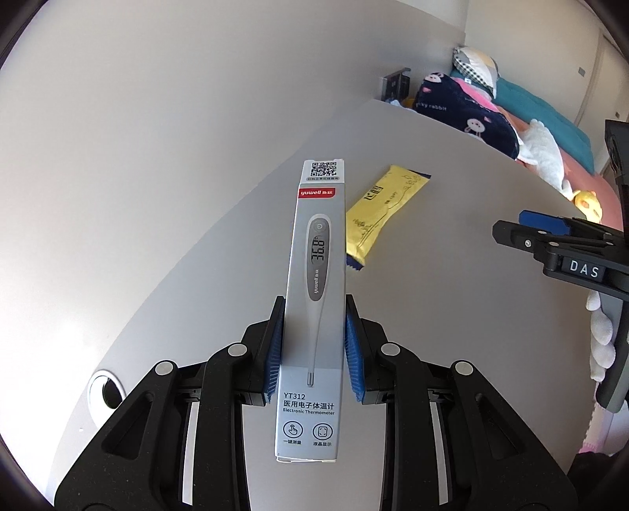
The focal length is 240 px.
For this photo, is pixel (270, 447) or pixel (454, 181) closer to the camera?
Answer: Pixel (270, 447)
Nearer to camera: pixel (290, 307), or pixel (187, 96)?
Answer: Pixel (290, 307)
Looking at this photo, what's the depth of pixel (122, 299)?
Answer: 15.8 cm
